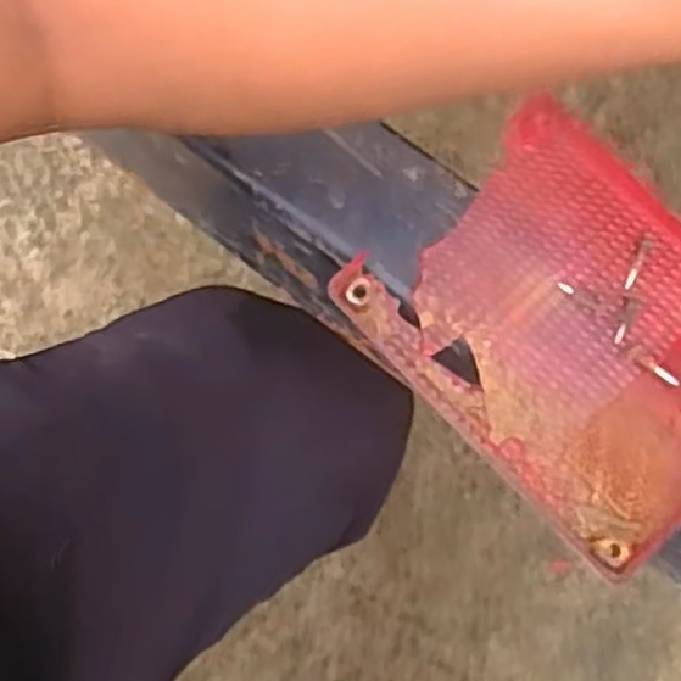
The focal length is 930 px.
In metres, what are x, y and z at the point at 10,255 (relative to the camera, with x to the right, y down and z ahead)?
(-0.319, -0.083, 0.871)

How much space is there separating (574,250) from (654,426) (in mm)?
76

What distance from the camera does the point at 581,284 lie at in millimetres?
384

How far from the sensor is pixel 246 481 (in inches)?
20.60

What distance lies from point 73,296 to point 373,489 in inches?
16.43

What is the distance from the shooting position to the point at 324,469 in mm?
547

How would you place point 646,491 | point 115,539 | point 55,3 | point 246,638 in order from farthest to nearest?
point 246,638 → point 115,539 → point 646,491 → point 55,3

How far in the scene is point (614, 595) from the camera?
0.858m

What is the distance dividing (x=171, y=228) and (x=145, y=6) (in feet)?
2.168

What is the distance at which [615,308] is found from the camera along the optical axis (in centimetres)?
38.1

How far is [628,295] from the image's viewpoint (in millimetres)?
382

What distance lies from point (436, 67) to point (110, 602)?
342 millimetres

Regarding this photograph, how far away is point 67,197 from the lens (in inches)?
34.64

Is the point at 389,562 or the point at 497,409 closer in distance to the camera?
the point at 497,409

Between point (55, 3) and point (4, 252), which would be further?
point (4, 252)

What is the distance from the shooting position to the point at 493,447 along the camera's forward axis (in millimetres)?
366

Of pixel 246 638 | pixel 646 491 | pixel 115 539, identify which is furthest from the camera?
pixel 246 638

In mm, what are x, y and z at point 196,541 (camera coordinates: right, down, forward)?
(-80, 110, 514)

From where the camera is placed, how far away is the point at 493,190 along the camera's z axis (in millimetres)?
390

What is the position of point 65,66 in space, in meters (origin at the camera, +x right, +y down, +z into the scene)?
(-0.077, -0.076, 0.250)

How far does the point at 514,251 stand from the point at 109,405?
258mm

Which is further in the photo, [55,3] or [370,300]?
[370,300]

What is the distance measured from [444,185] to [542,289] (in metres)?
0.058
